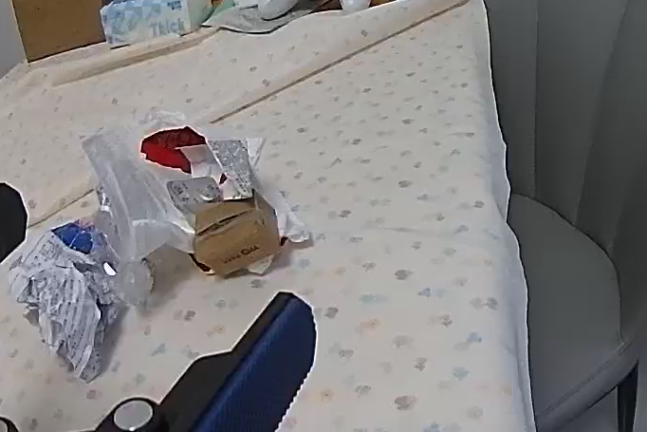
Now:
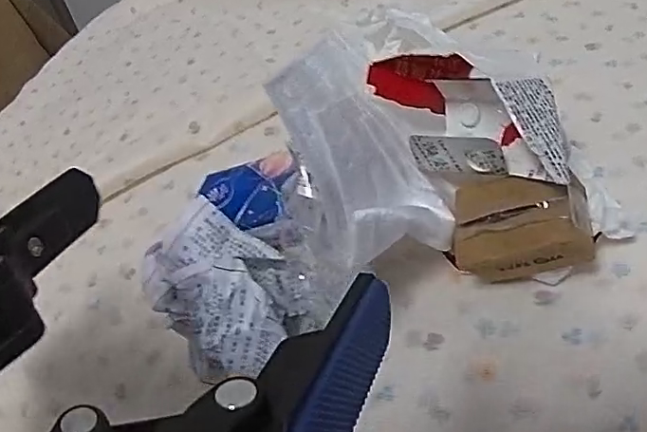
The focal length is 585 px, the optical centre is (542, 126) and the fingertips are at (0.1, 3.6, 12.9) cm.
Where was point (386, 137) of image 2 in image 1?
[152, 184]
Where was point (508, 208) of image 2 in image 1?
[221, 219]
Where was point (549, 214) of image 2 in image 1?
[244, 218]
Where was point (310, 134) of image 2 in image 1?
[107, 175]
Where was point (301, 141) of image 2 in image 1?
[99, 182]
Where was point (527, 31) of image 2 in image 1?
[259, 124]
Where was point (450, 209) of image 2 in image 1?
[192, 226]
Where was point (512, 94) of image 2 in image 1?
[218, 147]
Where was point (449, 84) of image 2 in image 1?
[190, 150]
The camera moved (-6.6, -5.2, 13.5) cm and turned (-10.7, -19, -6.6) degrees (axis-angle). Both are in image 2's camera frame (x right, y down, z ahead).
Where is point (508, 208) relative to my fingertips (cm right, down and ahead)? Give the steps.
In image 1: (221, 219)
Lens distortion: too large to triangulate
Depth ≈ 21.0 cm
Right of the camera = (x - centre x) · depth / focal length = (508 - 542) · 21.0 / 585 = -1.2 cm
Down from the camera = (y - centre y) · depth / focal length = (208 - 126) · 21.0 / 585 = 2.9 cm
Offset = (right, down, depth) - fingertips = (-1.2, 2.9, 21.0) - (0.1, 3.6, 12.9) = (-1.3, -0.7, 8.1) cm
If I closed now, would that point be between the fingertips? no
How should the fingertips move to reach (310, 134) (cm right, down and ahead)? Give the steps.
In image 1: (107, 175)
Lens distortion: large, but it has little effect on this depth
Corrected for the turn = (107, 175) rotated by (10.7, 19, 6.6) degrees = (357, 33)
Shift in y = 33 - 134 = -101 px
Pixels from centre = 33 - 126 = -93 px
Depth = (focal length · move down - pixels from centre · move ahead) / shift = (585 · (-5.2) - (-93) · 13.5) / (-101) = (-3042 - (-1255.5)) / (-101) = -1786.5 / (-101) = 17.7 cm
Right of the camera ≈ -7.4 cm
Down from the camera ≈ 0.3 cm
Offset = (right, down, depth) - fingertips = (-7.4, 0.3, 17.7) - (0.1, 3.6, 12.9) = (-7.5, -3.3, 4.8) cm
If I closed now, would that point be between the fingertips? no
